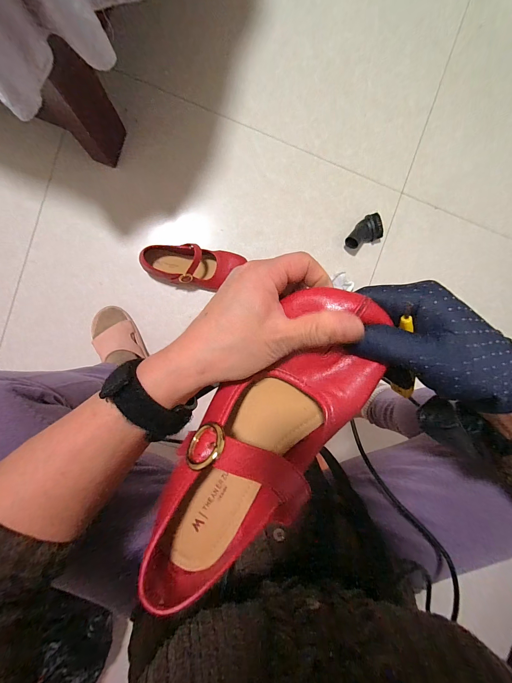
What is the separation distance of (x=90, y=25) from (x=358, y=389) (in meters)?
0.519

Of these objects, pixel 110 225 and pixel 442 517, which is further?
pixel 110 225

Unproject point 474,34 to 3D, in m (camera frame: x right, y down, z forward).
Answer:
(0.572, -0.803, 0.765)

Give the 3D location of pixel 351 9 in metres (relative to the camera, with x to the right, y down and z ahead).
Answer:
(0.239, -0.834, 0.736)

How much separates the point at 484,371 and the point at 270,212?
2.223 ft

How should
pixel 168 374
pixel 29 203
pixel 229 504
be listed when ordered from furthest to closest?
pixel 29 203
pixel 229 504
pixel 168 374

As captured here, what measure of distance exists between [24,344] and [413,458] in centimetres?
87.3

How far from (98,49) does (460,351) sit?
21.14 inches

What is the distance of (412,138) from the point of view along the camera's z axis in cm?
77.9

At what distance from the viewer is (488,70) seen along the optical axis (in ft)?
2.544

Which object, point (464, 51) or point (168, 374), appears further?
point (464, 51)

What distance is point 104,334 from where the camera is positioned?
2.319ft

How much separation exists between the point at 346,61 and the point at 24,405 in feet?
3.288

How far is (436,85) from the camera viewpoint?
773 mm

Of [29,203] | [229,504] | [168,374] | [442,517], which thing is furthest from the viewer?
[29,203]

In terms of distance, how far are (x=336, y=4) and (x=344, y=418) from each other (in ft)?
3.450

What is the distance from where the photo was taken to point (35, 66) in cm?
38.7

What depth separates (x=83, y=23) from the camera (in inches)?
13.60

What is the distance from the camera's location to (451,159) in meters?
0.801

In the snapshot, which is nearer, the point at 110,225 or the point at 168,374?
the point at 168,374

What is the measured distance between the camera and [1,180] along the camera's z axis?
2.294 ft

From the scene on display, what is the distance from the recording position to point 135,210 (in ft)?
2.372

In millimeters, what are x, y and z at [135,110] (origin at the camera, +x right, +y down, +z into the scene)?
(-282, -542, 686)
